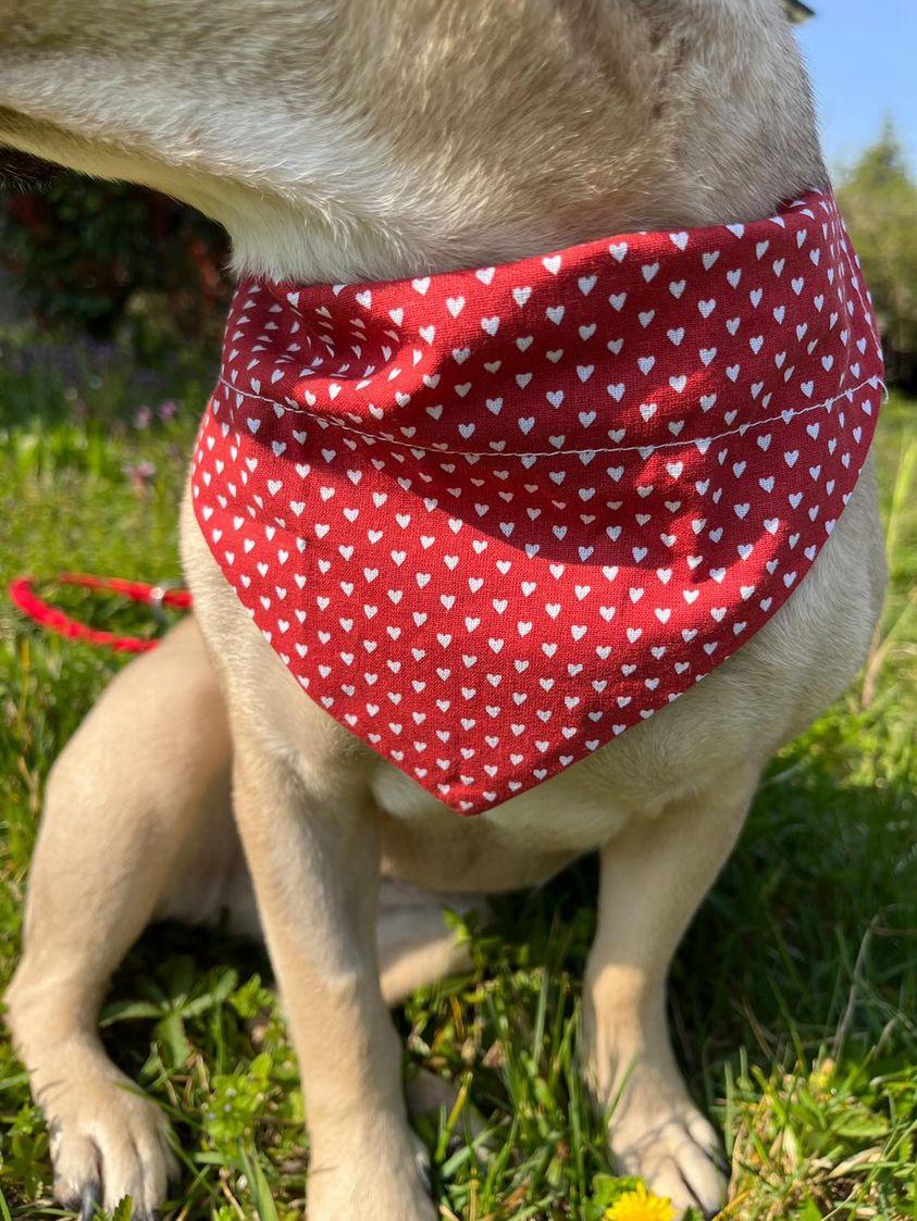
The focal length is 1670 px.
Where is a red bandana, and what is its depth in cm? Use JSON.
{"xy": [535, 482], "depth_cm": 48.4}
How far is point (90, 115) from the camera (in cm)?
44.6
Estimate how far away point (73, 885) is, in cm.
58.9
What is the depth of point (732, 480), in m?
0.484
